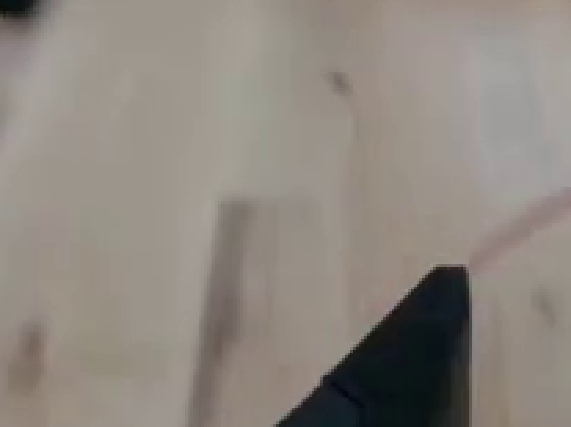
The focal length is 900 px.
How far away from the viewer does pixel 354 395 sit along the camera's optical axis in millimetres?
74

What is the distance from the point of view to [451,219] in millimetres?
285

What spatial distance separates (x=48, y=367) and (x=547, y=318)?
0.145 meters

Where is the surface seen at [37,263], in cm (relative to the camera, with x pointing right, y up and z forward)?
(-7.8, -1.5, 30.9)

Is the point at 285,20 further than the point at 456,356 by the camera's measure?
Yes

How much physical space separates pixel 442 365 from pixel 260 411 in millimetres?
178

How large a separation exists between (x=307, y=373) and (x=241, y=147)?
102 mm

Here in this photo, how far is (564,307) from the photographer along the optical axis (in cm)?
25.2

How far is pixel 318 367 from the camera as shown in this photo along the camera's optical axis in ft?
0.842

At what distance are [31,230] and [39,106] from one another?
69mm

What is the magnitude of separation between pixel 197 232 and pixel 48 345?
0.056 meters

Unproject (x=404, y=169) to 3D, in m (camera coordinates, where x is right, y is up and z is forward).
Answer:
(0.041, 0.015, 0.304)

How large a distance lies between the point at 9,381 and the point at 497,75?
0.194 m

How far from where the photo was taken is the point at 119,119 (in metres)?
0.353

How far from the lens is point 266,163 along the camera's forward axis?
32.0 cm

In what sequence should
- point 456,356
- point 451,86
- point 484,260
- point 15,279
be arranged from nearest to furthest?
point 456,356 → point 484,260 → point 15,279 → point 451,86

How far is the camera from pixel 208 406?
0.255m

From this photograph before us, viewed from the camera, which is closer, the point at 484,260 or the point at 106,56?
the point at 484,260

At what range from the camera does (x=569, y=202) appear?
0.915 feet

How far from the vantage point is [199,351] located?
0.885 feet

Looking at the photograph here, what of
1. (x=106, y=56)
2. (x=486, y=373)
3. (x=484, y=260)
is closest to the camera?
(x=486, y=373)

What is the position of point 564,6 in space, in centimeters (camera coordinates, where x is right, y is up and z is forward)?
(11.5, 8.5, 35.1)

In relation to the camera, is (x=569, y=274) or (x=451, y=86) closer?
(x=569, y=274)
